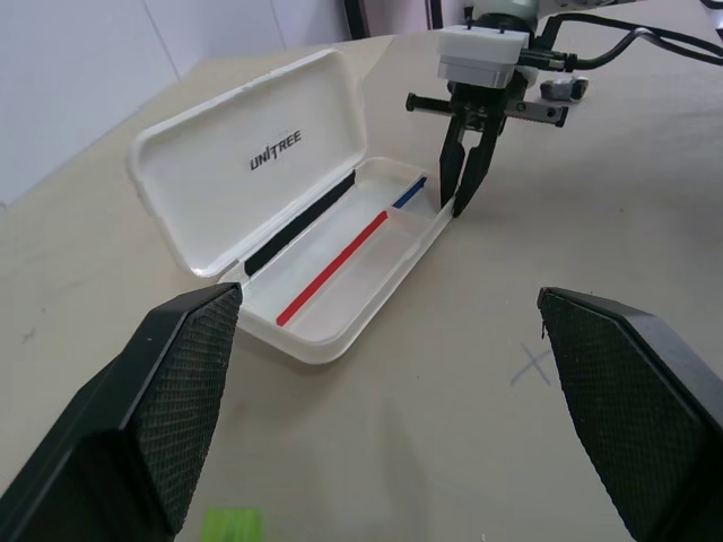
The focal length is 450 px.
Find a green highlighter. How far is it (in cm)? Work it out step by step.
Pixel: (224, 524)
Endpoints: (203, 525), (261, 525)
Apparent span = 261 − 203 = 58 px
Physical span ≈ 2.5 cm
Depth = focal length × physical span ÷ apparent span = 450 × 2.5 ÷ 58 = 19.4 cm
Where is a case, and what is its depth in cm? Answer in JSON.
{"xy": [260, 191], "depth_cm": 31.3}
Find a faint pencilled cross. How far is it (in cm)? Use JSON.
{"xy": [536, 360], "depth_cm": 21.9}
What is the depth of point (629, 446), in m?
0.070
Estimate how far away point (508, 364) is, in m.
0.222
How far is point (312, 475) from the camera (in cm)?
20.9
